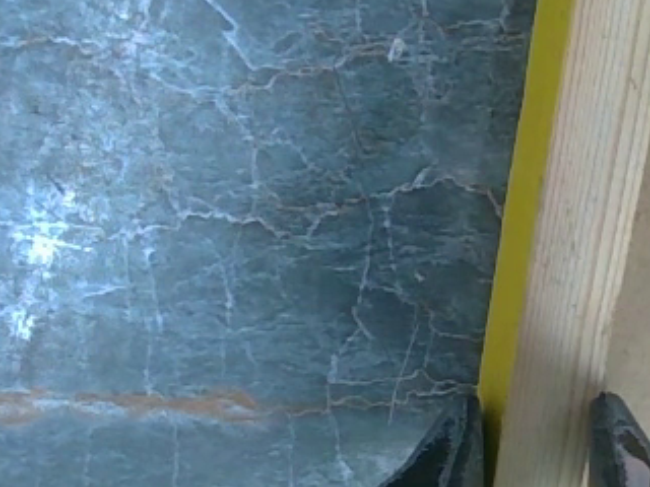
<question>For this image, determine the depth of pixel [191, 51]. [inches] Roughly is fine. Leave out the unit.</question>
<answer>5</answer>
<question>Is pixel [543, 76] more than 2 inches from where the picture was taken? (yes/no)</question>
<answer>Yes.</answer>
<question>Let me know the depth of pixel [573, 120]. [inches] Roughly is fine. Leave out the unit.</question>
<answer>5</answer>
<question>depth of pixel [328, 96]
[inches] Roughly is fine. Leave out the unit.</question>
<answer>5</answer>
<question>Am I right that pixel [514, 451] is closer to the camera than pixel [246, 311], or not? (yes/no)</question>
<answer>Yes.</answer>
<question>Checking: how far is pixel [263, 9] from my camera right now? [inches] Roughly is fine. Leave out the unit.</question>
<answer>5</answer>
